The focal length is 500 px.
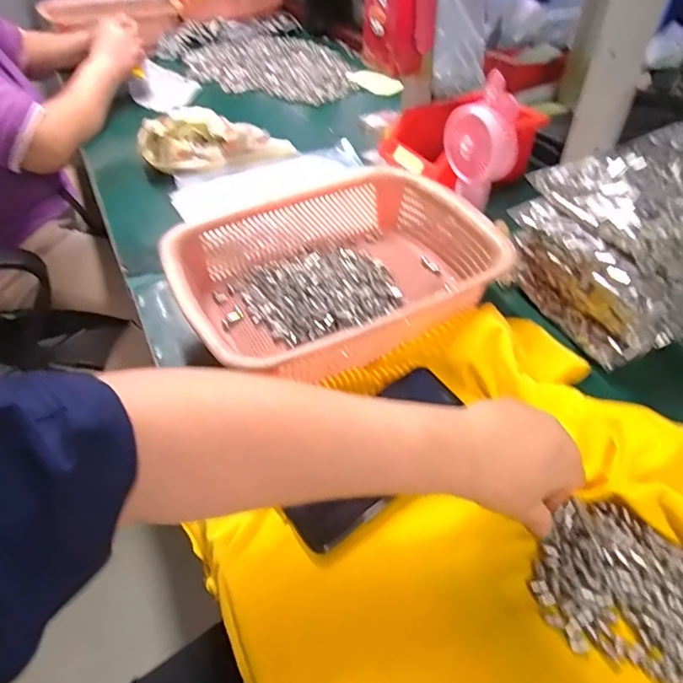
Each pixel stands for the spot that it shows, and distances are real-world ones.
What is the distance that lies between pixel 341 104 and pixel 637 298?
0.702m

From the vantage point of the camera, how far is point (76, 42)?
1053mm

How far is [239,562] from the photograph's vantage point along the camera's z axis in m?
0.340

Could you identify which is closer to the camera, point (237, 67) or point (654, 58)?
point (654, 58)

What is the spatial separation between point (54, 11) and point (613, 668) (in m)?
1.539

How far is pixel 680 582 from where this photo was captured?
32.1 cm

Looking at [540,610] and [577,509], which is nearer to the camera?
[540,610]

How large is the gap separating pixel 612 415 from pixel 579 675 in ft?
0.604

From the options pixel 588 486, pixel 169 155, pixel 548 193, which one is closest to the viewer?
pixel 588 486

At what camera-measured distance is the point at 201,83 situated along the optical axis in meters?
1.007

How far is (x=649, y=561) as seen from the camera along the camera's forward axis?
12.98 inches

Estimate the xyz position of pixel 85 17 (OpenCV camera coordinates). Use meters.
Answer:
(-0.603, -0.764, 1.177)

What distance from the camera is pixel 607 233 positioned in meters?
0.408

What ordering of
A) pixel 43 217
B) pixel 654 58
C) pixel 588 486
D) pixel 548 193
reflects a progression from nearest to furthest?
pixel 588 486 < pixel 548 193 < pixel 654 58 < pixel 43 217

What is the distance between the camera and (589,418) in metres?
0.388

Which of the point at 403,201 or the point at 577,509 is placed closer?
the point at 577,509

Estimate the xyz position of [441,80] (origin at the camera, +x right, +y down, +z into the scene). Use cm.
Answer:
(15.5, -40.4, 77.4)

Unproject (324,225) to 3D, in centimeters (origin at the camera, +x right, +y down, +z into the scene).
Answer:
(-2.0, -13.2, 56.8)

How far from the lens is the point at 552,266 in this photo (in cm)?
47.1

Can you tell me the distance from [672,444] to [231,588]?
327 millimetres

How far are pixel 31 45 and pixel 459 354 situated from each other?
3.712 feet

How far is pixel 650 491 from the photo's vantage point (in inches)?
13.45
